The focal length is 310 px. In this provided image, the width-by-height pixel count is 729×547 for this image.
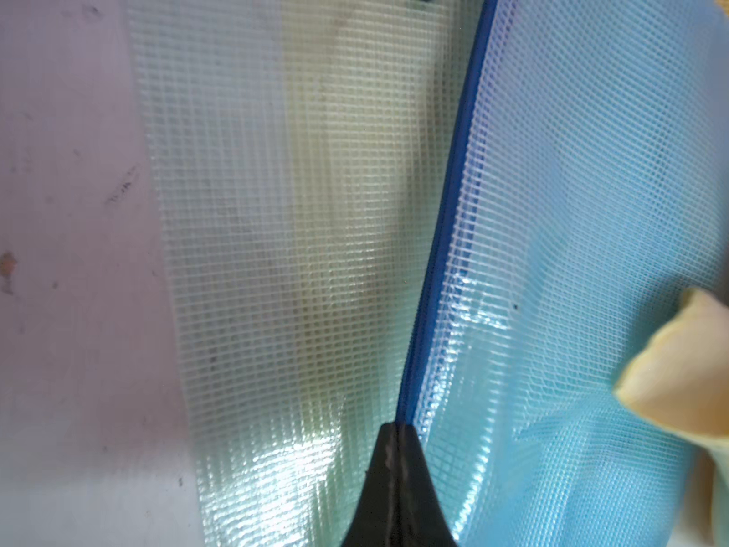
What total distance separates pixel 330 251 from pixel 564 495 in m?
0.14

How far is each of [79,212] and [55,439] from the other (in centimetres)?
6.3

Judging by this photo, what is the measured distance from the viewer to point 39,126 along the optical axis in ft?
0.29

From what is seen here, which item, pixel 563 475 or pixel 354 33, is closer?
pixel 354 33

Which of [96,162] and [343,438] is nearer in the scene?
[96,162]

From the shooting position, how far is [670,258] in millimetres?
128

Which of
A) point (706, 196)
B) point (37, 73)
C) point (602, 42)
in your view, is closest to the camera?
point (37, 73)

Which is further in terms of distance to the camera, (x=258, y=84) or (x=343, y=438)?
(x=343, y=438)

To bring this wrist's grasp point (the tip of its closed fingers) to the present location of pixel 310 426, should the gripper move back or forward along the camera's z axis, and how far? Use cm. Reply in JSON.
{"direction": "forward", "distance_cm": 2.3}

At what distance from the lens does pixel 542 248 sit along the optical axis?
0.361 ft

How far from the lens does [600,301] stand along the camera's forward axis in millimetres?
119

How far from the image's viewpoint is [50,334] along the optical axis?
3.74 inches

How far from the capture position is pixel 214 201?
99 millimetres

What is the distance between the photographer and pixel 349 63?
10.2 cm

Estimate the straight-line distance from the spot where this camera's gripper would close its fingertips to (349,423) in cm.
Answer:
3.1

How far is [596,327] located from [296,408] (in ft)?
0.41

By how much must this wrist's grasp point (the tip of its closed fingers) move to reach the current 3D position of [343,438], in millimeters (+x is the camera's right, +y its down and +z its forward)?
(-16, 11, 27)

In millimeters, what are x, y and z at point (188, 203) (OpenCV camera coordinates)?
(-53, -20, 98)

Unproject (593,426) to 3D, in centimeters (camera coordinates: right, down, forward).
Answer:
(9.9, 6.2, 12.4)

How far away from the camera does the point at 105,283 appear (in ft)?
0.32

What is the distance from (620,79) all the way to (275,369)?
17.0 centimetres

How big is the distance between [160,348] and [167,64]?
3.11 inches

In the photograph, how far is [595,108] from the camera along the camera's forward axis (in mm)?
111

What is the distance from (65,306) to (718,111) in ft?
0.88

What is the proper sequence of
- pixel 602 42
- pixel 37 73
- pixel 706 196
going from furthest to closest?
1. pixel 706 196
2. pixel 602 42
3. pixel 37 73

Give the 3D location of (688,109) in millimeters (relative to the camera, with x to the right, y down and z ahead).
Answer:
(146, -69, 124)

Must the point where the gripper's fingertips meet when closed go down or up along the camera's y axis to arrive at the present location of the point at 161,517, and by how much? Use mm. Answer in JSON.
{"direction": "down", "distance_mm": 27}
